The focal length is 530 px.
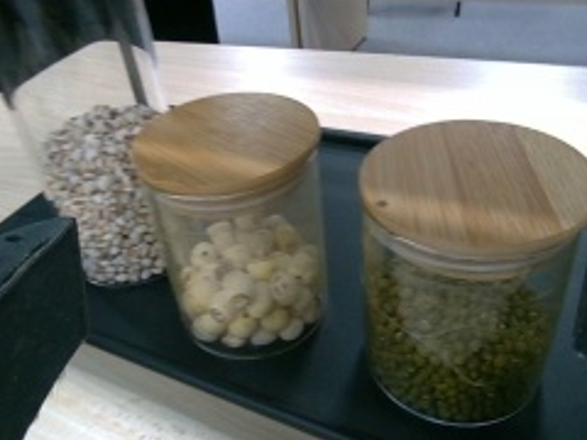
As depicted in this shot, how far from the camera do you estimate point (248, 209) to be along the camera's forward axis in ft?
0.629

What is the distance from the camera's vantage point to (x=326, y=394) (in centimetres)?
22.0

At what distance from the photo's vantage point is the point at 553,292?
6.78 inches

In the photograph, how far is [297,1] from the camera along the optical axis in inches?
73.22

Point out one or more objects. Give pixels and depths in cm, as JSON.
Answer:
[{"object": "tall jar", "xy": [79, 128], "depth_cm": 22.5}]

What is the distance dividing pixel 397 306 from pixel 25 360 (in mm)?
131

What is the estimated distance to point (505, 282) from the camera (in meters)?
0.163

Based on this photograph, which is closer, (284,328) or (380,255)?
(380,255)

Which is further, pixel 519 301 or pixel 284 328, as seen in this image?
pixel 284 328

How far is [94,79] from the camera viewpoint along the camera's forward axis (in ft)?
0.702

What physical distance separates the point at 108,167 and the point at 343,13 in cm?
211.6

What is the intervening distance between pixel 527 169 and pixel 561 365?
0.094 meters

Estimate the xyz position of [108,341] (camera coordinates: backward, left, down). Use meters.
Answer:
(-0.248, 0.086, 0.056)

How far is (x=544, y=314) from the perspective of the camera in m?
0.177

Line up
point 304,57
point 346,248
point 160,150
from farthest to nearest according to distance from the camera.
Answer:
point 304,57
point 346,248
point 160,150

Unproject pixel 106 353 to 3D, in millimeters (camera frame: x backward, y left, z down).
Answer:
(-255, 90, 64)

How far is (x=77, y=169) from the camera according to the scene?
23.8 cm

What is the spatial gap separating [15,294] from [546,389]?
0.680 ft
